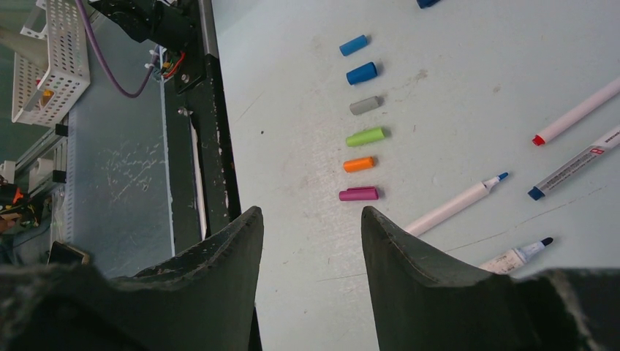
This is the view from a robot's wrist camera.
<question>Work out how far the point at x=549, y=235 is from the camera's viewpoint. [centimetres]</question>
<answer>24.2 cm</answer>
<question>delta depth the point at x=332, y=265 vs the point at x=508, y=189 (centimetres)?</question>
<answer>7.5 cm</answer>
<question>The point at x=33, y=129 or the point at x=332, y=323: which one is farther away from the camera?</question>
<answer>the point at x=33, y=129</answer>
